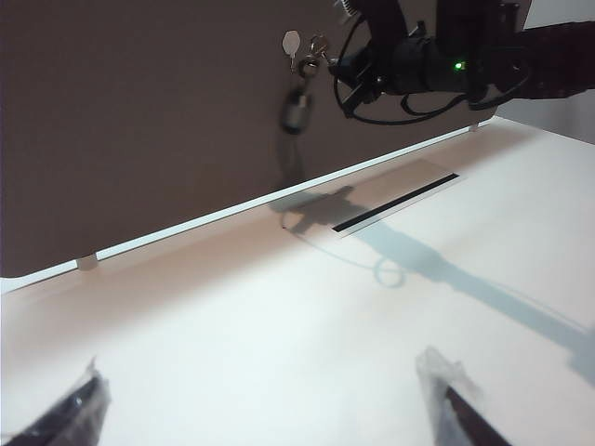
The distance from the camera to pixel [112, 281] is 0.513 m.
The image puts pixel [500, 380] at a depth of 0.432 m.
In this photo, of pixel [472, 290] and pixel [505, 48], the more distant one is pixel [472, 290].
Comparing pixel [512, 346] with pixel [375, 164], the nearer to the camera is pixel [512, 346].
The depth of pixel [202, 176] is 0.579 m.
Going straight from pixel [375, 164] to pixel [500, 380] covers 0.538 m.
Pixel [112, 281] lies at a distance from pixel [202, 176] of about 0.176 m.
